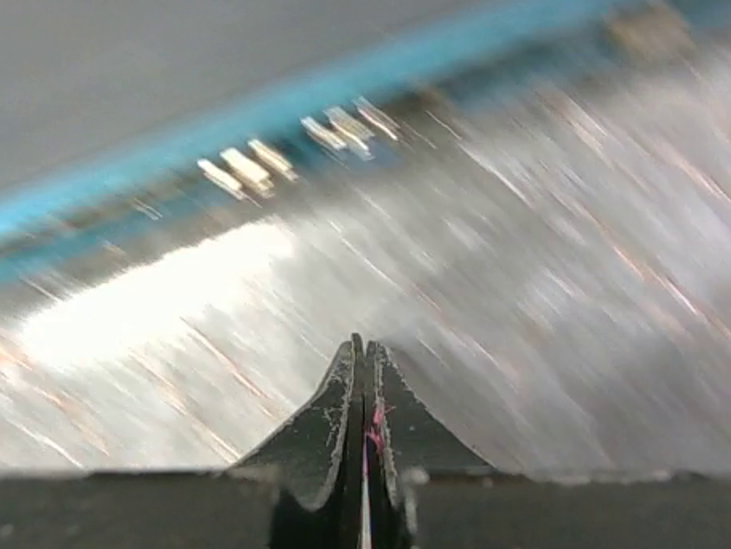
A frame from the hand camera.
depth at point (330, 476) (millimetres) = 76
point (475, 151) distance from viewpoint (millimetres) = 158
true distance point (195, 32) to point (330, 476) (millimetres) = 131
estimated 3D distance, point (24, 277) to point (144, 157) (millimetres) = 47
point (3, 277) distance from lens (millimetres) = 172
